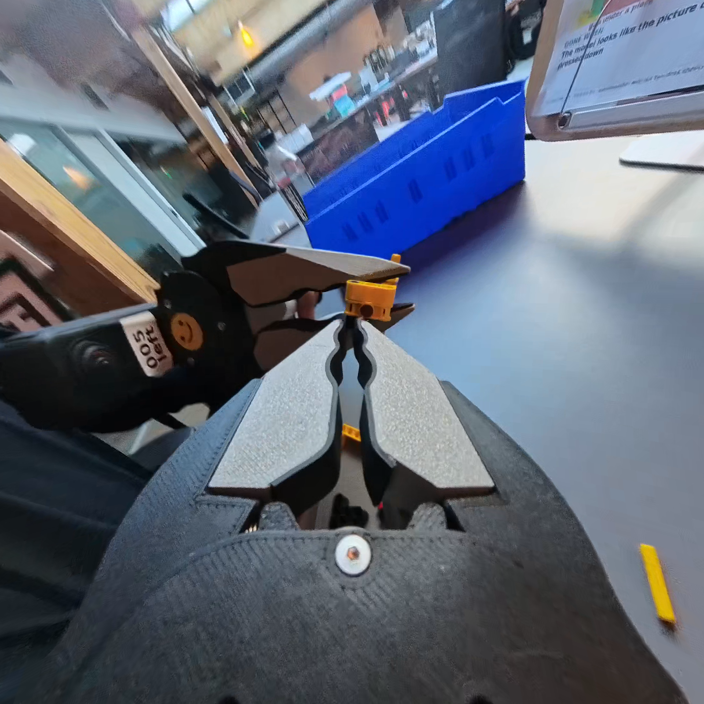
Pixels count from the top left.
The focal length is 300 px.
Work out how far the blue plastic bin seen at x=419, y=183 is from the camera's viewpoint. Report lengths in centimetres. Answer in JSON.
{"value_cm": 35.2}

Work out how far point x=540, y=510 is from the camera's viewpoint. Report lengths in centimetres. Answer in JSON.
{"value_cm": 6.1}

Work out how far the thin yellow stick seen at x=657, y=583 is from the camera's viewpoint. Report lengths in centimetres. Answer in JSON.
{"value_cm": 11.1}

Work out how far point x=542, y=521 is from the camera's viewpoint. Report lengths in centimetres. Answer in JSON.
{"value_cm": 5.9}

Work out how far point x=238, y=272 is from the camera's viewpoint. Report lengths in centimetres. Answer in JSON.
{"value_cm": 16.8}

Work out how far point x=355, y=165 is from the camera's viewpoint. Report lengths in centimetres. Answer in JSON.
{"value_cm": 50.5}

